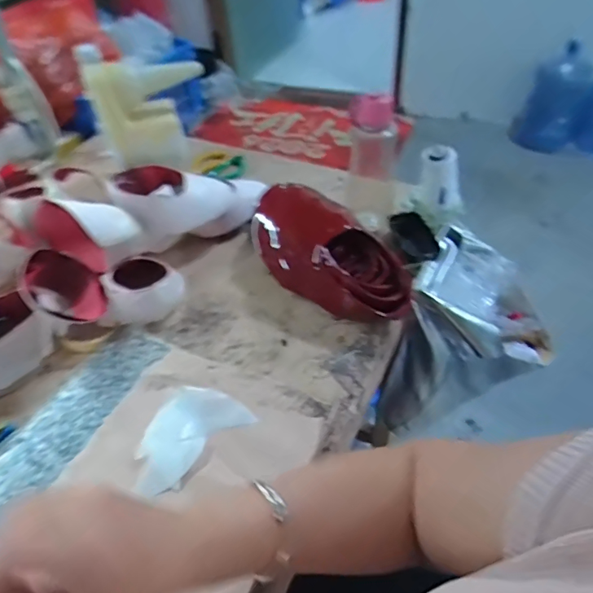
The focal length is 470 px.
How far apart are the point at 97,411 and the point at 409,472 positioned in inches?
13.50

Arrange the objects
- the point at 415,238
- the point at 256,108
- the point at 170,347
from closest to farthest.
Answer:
the point at 170,347 < the point at 415,238 < the point at 256,108

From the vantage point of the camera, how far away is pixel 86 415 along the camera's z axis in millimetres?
506

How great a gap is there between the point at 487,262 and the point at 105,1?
7.519 ft

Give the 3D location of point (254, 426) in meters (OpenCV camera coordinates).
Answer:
(-0.043, 0.134, 0.483)

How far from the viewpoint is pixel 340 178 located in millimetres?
834

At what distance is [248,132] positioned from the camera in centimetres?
238.9

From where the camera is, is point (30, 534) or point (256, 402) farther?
point (256, 402)

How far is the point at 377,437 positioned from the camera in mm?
1019

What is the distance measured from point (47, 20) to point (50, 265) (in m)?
0.634

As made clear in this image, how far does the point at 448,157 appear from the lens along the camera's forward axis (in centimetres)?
70.8

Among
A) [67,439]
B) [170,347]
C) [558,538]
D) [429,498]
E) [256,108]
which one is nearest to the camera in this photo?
[558,538]

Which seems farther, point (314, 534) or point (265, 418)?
point (265, 418)

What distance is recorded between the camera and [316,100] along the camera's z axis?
258.0 cm

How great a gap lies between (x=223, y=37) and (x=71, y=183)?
6.970 feet

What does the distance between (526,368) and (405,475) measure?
18.39 inches

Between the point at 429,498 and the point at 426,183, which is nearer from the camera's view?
the point at 429,498

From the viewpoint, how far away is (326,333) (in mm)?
595

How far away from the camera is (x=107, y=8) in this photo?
218.9 centimetres

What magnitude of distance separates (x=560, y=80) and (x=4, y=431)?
2.125m

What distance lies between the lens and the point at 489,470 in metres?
0.326

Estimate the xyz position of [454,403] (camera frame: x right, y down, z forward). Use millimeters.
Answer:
(262, 178, 774)

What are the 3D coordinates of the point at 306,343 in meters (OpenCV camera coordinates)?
(0.013, 0.059, 0.590)
